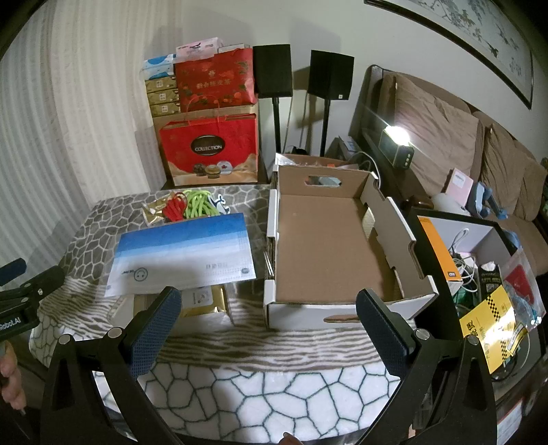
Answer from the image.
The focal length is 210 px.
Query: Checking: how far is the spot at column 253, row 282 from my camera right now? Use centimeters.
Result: 25.7 cm.
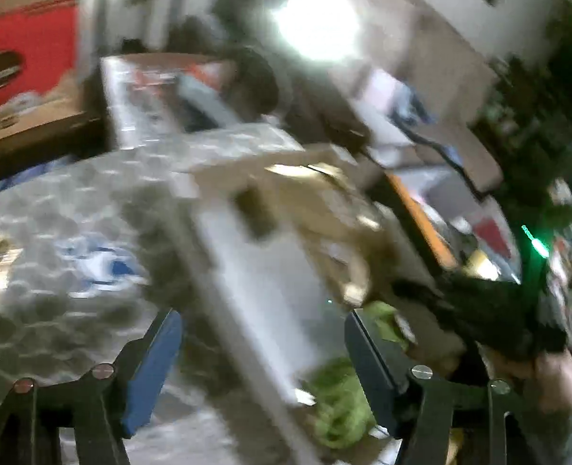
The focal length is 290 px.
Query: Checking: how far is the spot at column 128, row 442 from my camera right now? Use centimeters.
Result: 14.4 cm.
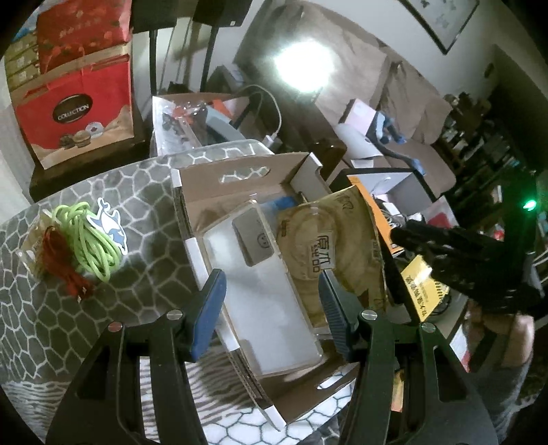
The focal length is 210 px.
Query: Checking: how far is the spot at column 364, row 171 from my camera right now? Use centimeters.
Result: 33.8 cm.
